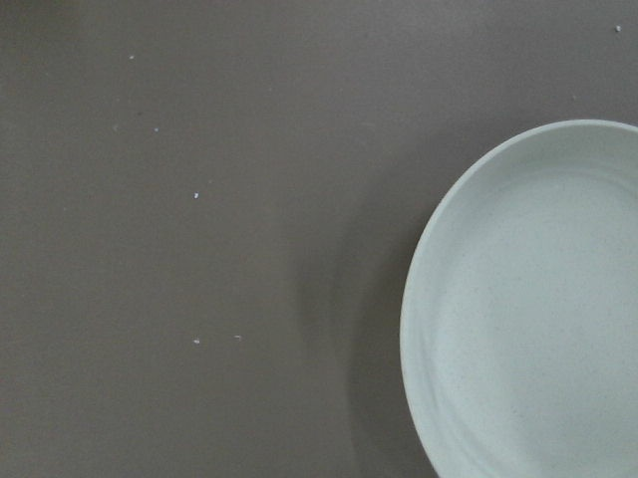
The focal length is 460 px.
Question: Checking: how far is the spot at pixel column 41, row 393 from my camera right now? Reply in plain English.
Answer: From where the picture was taken, the spot at pixel column 41, row 393 is about 20 centimetres away.

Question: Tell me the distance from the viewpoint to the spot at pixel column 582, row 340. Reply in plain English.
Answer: The depth of the spot at pixel column 582, row 340 is 23 centimetres.

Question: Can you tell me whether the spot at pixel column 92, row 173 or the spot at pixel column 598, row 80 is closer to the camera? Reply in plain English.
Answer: In the comparison between the spot at pixel column 92, row 173 and the spot at pixel column 598, row 80, the closer to the camera is the spot at pixel column 92, row 173.

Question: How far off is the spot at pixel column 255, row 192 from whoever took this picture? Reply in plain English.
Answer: In camera coordinates, the spot at pixel column 255, row 192 has a depth of 22 centimetres.

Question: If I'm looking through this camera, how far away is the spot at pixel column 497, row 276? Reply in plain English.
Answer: The spot at pixel column 497, row 276 sits 23 centimetres from the camera.

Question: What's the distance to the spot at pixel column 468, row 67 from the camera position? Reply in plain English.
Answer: In this image, the depth of the spot at pixel column 468, row 67 is roughly 24 centimetres.

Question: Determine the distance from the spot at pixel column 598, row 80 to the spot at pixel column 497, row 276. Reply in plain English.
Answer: Measured in 3D, the distance from the spot at pixel column 598, row 80 to the spot at pixel column 497, row 276 is 13 centimetres.

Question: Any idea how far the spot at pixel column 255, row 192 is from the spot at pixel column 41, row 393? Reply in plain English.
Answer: The real-world distance between the spot at pixel column 255, row 192 and the spot at pixel column 41, row 393 is approximately 13 centimetres.

